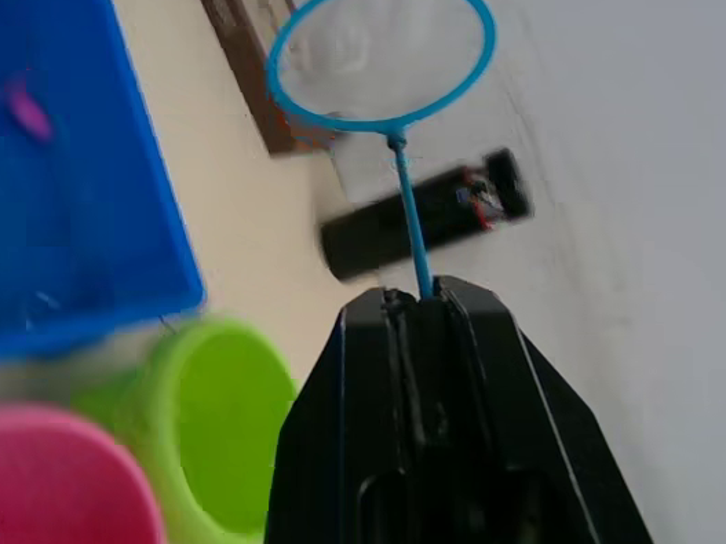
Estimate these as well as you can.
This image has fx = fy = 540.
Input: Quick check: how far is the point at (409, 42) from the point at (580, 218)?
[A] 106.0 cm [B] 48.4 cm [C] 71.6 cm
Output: B
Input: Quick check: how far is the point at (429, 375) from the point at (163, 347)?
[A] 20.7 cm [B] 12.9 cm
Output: A
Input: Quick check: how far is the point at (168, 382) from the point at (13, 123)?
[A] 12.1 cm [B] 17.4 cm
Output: B
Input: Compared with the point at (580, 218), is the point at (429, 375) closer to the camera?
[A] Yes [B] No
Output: A
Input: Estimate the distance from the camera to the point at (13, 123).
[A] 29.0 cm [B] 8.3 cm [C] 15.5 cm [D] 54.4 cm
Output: A
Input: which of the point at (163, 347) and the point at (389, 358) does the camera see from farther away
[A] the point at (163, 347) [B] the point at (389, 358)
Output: A
